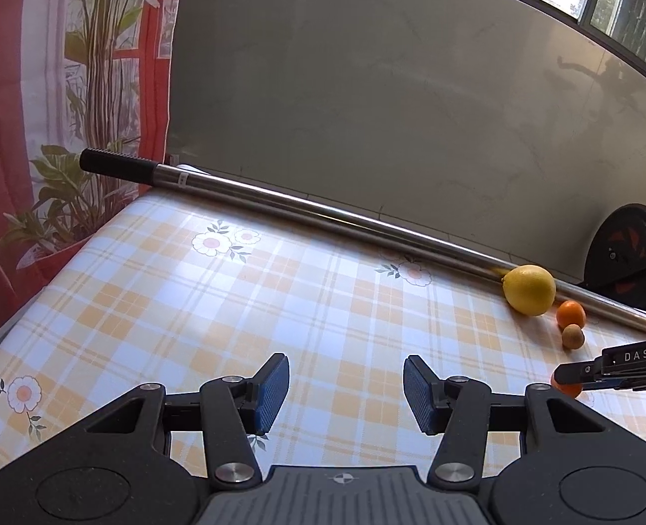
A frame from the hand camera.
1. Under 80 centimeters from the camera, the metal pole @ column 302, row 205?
Yes.
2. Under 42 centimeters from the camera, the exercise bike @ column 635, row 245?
No.
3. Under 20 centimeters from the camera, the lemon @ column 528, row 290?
No.
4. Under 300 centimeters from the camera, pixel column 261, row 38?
Yes.
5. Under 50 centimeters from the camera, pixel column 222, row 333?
Yes.
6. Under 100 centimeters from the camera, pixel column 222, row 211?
Yes.
